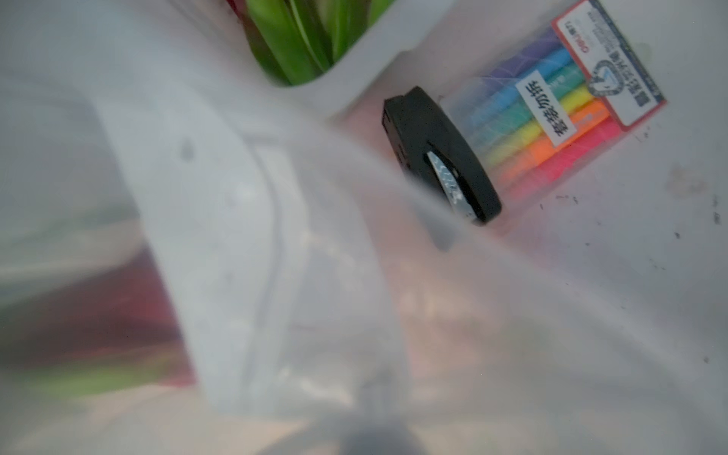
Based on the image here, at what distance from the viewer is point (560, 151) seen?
0.186 meters

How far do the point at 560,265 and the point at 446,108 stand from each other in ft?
0.466

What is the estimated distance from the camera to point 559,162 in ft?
0.613

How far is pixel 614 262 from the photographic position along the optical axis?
0.196m

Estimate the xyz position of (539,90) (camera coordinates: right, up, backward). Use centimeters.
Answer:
(12.6, 10.0, -18.7)

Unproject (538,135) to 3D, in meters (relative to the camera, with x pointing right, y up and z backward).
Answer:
(0.126, 0.069, -0.187)

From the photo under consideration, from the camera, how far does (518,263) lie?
19.7cm

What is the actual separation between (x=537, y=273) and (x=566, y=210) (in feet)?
0.166

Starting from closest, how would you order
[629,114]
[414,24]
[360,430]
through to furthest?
[360,430]
[414,24]
[629,114]

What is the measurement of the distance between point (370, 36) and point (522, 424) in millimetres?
254

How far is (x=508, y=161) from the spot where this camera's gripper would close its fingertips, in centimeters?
17.5

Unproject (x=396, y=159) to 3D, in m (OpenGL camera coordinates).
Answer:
(0.022, 0.056, -0.199)

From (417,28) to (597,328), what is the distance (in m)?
0.231

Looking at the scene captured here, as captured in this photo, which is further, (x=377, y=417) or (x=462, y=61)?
(x=462, y=61)

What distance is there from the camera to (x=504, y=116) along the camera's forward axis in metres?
0.190

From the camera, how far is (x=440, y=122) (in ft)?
0.575

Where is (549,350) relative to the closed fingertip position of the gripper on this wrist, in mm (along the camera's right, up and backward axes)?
(138, -30, -100)

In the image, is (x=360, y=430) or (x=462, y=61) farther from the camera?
(x=462, y=61)

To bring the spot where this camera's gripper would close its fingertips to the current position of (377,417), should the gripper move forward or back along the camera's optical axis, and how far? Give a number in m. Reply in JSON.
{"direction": "back", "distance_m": 0.024}

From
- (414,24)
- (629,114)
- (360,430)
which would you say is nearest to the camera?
(360,430)

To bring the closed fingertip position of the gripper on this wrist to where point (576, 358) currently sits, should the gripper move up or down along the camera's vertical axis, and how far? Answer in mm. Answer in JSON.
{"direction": "down", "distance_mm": 36}

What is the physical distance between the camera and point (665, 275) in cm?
19.5

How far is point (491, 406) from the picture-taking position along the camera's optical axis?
0.195m

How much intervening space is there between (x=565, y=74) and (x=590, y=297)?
0.511 feet

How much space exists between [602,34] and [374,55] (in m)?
0.203

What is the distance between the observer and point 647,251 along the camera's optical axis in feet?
0.643
